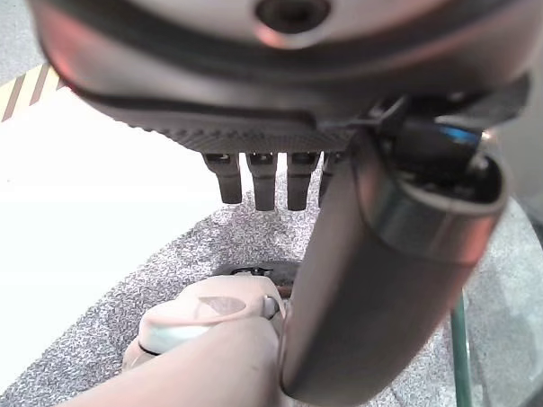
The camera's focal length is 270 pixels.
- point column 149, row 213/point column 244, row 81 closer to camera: point column 244, row 81
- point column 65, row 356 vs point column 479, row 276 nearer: point column 65, row 356
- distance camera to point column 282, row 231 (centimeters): 51.1
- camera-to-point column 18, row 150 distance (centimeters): 52.1
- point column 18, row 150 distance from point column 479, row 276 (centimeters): 89.9
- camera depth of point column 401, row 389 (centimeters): 44.8
